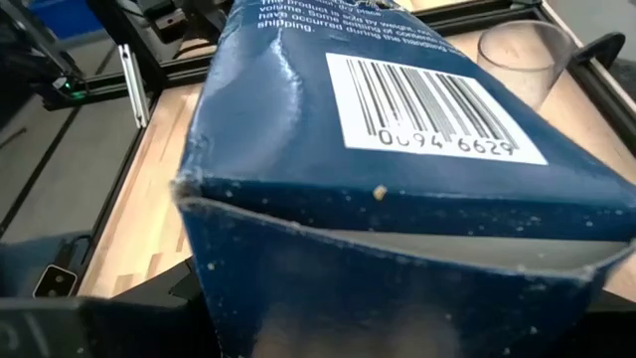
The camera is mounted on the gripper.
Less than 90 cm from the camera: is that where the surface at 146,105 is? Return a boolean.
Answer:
True
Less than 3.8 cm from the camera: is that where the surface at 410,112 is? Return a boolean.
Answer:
False
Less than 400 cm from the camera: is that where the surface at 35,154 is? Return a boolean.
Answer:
True
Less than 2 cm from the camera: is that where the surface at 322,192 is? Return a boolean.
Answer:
False
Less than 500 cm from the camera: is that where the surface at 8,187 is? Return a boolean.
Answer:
True
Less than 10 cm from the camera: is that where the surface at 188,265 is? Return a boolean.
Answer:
True
